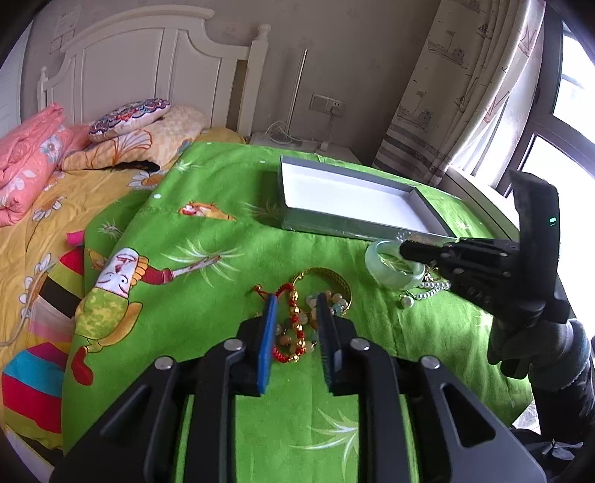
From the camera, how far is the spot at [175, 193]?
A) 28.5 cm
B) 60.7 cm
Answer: A
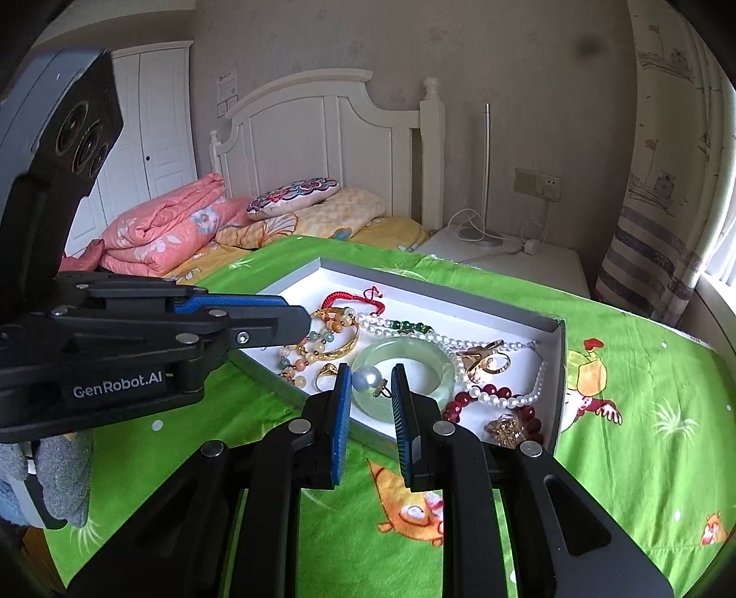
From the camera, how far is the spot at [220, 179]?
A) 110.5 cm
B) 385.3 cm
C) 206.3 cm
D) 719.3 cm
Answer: A
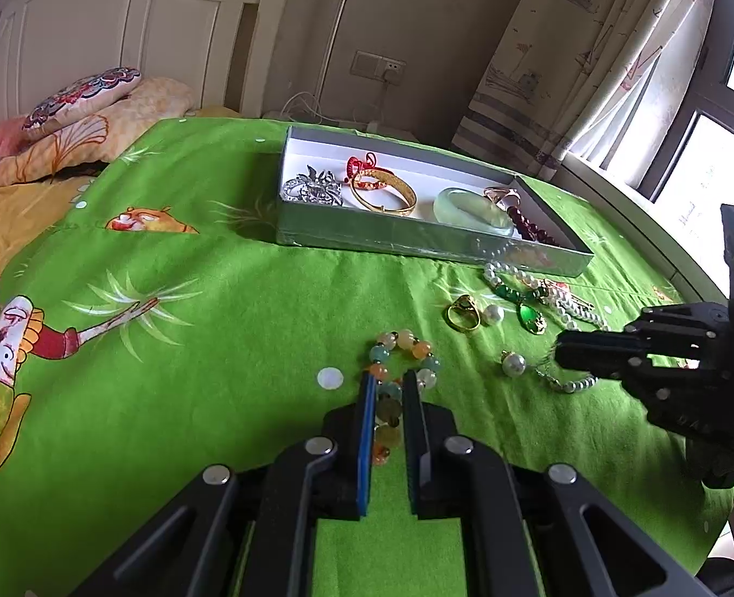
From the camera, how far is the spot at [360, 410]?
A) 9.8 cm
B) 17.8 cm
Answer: A
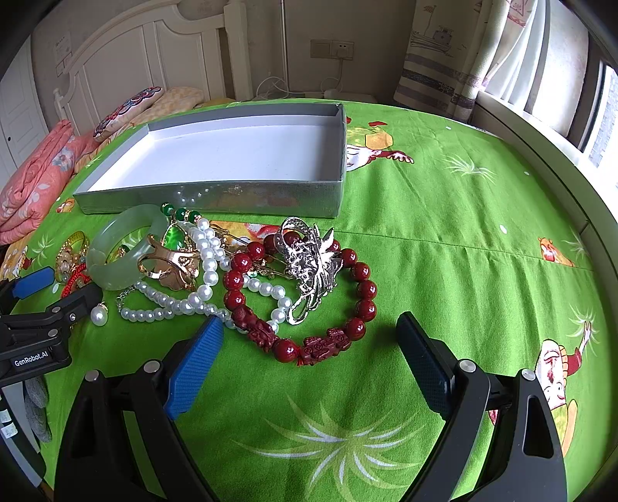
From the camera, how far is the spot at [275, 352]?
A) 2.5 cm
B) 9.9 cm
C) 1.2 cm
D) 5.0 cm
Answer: B
